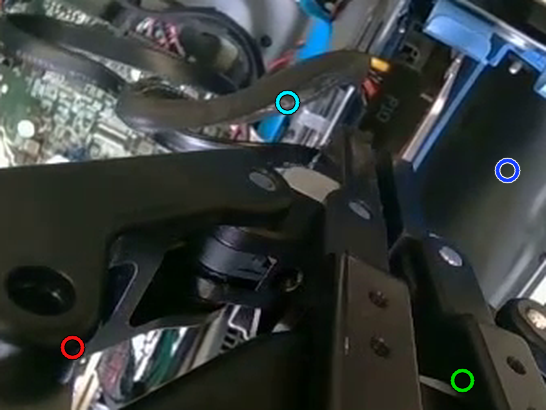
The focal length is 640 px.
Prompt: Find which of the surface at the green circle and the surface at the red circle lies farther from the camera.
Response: Probably the surface at the green circle.

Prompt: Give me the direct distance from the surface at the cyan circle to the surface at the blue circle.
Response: I'd say 0.11 m.

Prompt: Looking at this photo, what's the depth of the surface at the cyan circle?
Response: Depth: 0.15 m.

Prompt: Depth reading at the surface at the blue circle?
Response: Approximately 0.22 m.

